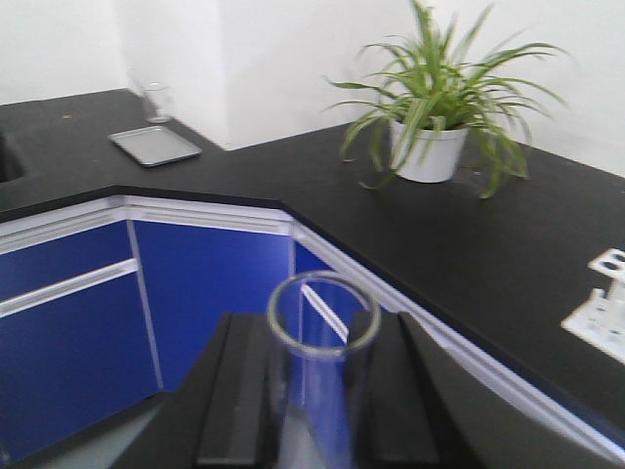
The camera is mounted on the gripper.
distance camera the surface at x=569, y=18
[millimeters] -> 1145 mm
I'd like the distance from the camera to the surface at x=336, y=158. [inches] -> 46.9 in
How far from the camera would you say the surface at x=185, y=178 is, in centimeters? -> 106.6 cm
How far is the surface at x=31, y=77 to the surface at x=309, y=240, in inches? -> 43.1 in
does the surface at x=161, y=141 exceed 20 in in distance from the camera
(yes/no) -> Yes
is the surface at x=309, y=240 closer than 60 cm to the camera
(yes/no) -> No
